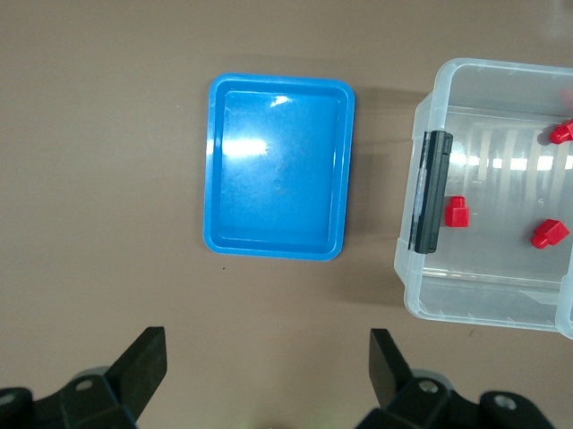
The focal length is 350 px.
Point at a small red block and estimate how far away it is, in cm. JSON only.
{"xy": [457, 210], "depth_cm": 63.4}
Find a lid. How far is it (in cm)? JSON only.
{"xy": [279, 131], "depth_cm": 65.7}
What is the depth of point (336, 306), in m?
0.70
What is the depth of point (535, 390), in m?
0.72
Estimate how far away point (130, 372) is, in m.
0.12
